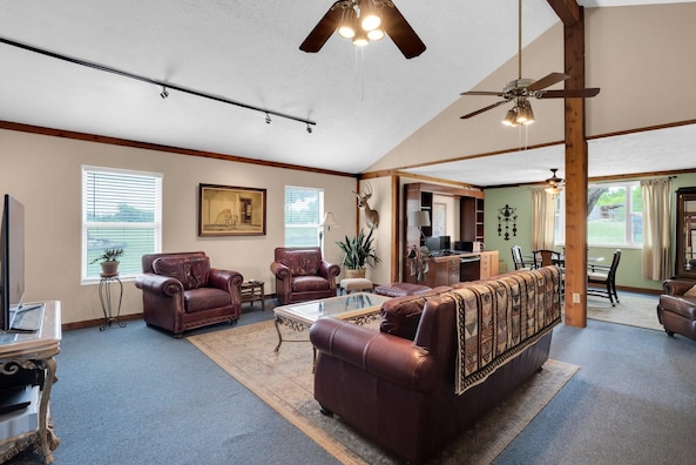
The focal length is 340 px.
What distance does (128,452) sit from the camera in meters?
1.95

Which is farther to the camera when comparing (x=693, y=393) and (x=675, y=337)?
(x=675, y=337)

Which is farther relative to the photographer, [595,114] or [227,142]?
[227,142]

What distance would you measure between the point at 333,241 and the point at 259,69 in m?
3.65

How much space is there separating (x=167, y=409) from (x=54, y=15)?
10.2 ft

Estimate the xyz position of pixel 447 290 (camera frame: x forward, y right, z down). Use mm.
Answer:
(1946, 574, 332)

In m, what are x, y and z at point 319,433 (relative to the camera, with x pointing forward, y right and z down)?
(2.07, -0.17, 1.21)

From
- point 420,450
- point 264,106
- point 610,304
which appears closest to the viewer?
point 420,450

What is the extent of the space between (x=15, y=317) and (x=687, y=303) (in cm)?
575

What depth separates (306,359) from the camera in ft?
10.5

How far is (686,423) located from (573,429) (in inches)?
30.3

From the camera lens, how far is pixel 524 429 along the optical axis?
210cm

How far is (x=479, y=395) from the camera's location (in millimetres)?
2068

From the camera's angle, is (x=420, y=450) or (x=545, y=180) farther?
(x=545, y=180)

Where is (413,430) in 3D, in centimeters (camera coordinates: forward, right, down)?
(168, 32, 97)

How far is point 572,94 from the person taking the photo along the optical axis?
8.41 ft

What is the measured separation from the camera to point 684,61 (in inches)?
131

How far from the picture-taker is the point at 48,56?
3071 millimetres

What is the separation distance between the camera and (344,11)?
1708 mm

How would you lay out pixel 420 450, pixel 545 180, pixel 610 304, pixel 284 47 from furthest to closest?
pixel 545 180 > pixel 610 304 > pixel 284 47 > pixel 420 450

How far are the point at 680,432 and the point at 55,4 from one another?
5.22 m

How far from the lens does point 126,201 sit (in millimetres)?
4612

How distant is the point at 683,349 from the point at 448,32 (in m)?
4.18
